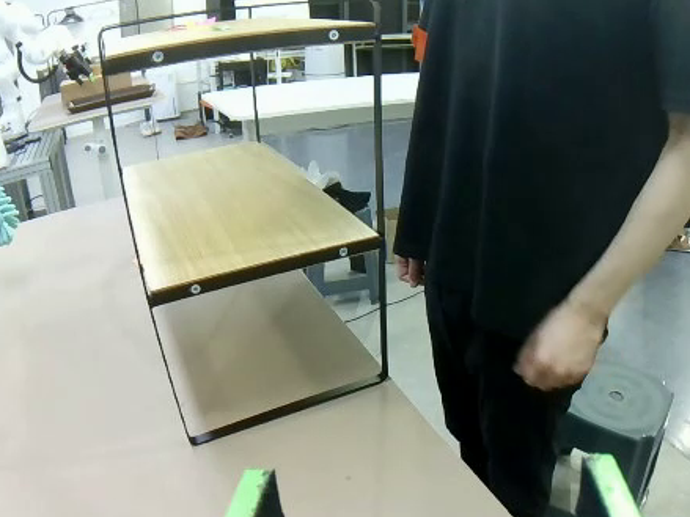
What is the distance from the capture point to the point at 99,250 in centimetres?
90.6

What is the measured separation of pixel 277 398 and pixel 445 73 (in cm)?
46.1

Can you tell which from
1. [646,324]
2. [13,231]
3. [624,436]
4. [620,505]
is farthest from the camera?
[646,324]

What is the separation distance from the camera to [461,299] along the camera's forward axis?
765 mm

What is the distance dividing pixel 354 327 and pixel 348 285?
0.274 m

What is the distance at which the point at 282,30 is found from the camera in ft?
1.254

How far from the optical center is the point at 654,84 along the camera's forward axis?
491 millimetres

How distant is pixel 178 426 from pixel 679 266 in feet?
8.746

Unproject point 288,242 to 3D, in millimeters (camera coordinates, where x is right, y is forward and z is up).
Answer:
(-50, 494, 14)

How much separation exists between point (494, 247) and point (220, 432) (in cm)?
37.1

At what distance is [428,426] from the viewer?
0.503 meters

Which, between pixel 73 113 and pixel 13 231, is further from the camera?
pixel 73 113

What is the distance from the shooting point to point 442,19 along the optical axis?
0.689m

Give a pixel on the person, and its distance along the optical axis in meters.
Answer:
(580, 157), 0.551 meters

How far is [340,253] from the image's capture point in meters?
0.487

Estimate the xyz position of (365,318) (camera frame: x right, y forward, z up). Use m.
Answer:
(0.081, 2.282, -0.241)

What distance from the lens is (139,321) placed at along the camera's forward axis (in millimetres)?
696

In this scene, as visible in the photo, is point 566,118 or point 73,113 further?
point 73,113
